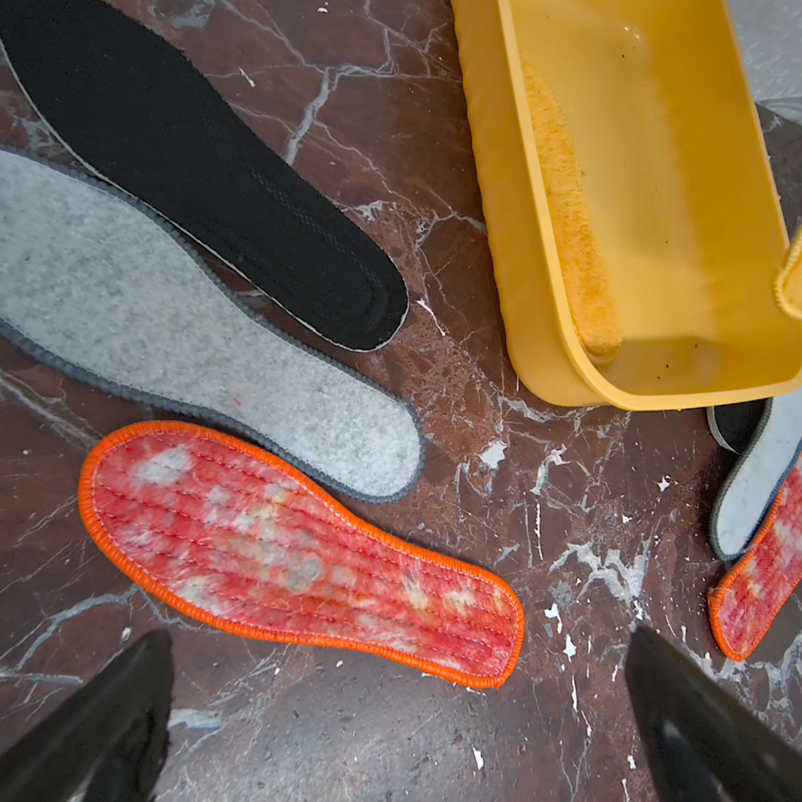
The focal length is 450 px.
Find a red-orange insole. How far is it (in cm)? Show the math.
Pixel: (299, 555)
Edge pixels: (84, 465), (513, 671)
Span in the image = √((513 - 84)² + (671 - 465)²) = 476 px
Physical span ≈ 23.9 cm
Depth = focal length × physical span / span in the image = 450 × 23.9 / 476 = 22.6 cm
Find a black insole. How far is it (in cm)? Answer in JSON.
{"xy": [193, 166], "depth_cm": 23.1}
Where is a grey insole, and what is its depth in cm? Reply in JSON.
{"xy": [152, 319], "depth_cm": 21.2}
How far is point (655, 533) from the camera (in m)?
0.33
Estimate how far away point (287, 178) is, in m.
0.25
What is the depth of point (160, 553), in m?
0.20
